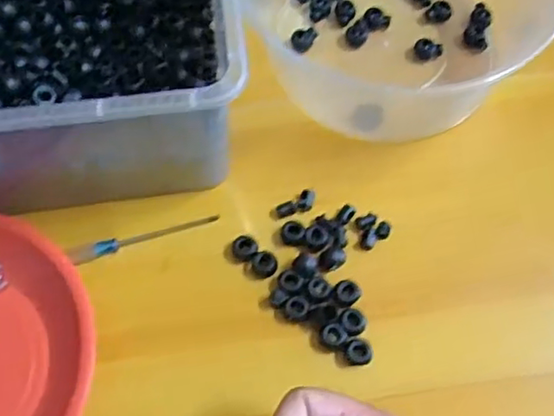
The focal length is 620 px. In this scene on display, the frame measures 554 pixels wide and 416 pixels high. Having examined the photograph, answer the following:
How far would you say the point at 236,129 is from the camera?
0.444 meters

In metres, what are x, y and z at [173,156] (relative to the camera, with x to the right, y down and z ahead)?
(-0.071, -0.036, 0.441)

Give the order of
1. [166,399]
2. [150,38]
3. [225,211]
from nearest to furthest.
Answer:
[166,399], [225,211], [150,38]

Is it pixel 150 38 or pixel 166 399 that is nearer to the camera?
pixel 166 399

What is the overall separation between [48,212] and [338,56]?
244mm

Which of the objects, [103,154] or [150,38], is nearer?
[103,154]

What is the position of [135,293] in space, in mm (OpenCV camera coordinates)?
(-93, 57, 422)

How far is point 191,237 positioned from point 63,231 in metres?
0.085

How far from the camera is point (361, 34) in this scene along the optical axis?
0.489m

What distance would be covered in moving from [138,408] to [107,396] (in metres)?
0.021

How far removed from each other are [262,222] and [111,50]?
0.596ft

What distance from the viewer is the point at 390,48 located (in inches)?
19.26

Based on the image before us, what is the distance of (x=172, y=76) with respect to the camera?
44.7 cm

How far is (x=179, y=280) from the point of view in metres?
0.425

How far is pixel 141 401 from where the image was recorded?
0.398 meters

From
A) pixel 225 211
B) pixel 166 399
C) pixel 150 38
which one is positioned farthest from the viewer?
pixel 150 38

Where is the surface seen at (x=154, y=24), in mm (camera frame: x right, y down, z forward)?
(-93, -141, 484)

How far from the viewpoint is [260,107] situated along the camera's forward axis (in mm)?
444

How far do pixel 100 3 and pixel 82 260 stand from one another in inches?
7.83

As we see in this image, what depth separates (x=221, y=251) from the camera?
43.0cm

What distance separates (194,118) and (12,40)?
14.6 cm

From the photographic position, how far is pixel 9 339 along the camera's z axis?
0.412m
